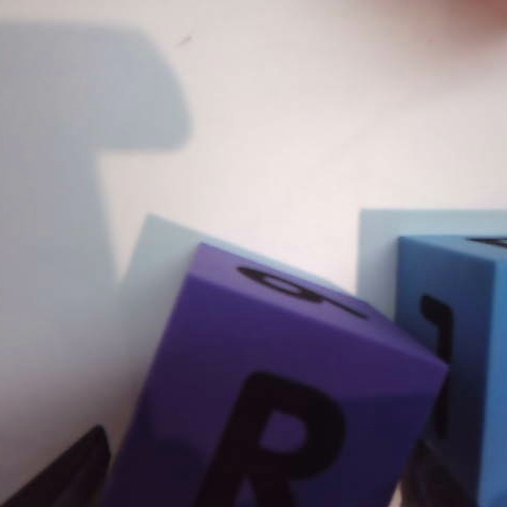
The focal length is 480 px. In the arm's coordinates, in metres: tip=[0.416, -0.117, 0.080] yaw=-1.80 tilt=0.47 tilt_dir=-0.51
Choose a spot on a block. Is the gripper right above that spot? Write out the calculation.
Block: at (286, 396)
Where the gripper would land: (252, 446)
Gap right in the picture ≈ 0.005 m
Gap up in the picture ≈ 0.014 m
Picture right, in the arm's axes = (cos(yaw), sin(yaw)) = (cos(-1.80), sin(-1.80)) = (-0.227, -0.974)
Picture up, in the arm's axes = (-sin(yaw), cos(yaw)) = (0.974, -0.227)
Move = gap right × picture right + gap up × picture up = 0.005 × (-0.227, -0.974) + 0.014 × (0.974, -0.227) = (0.013, -0.008) m
New position = tip + move = (0.416, -0.117) + (0.013, -0.008) = (0.429, -0.125) m
Distance to move = √(0.013² + (-0.008)²) = 0.015 m
Lined up (within 0.02 m)? 0.015 < 0.02, so yes
